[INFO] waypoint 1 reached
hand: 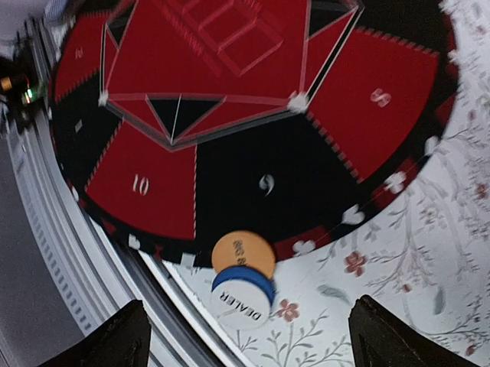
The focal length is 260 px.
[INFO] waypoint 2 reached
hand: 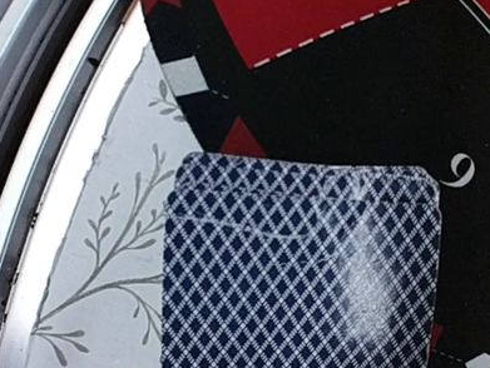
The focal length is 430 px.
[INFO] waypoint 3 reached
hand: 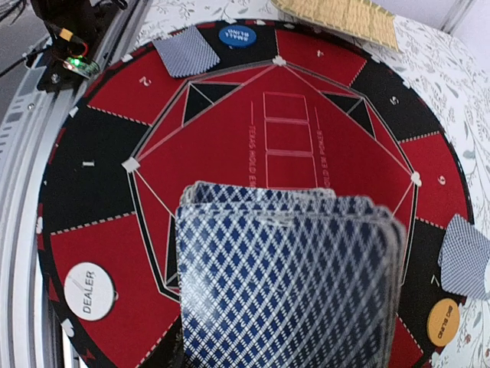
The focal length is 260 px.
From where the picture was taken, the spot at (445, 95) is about 12.4in away.
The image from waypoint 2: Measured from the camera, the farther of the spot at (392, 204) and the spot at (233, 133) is the spot at (233, 133).
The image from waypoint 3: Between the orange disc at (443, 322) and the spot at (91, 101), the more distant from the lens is the spot at (91, 101).
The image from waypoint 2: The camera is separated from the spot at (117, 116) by 4.9in.
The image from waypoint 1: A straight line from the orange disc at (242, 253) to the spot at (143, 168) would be 4.5in long.
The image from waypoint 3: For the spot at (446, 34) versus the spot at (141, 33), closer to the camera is the spot at (141, 33).
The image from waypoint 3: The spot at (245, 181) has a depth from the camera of 8.8in.
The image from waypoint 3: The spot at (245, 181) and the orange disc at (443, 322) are 9.5in apart.
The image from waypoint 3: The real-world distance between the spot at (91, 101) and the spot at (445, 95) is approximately 19.5in.
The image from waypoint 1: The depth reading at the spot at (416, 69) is 6.6in.
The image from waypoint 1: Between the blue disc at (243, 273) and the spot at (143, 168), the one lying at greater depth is the spot at (143, 168).
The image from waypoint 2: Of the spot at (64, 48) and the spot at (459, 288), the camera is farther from the spot at (64, 48).
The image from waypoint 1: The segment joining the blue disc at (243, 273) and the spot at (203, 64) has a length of 7.0in.
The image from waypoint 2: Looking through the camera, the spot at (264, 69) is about 4.9in away.
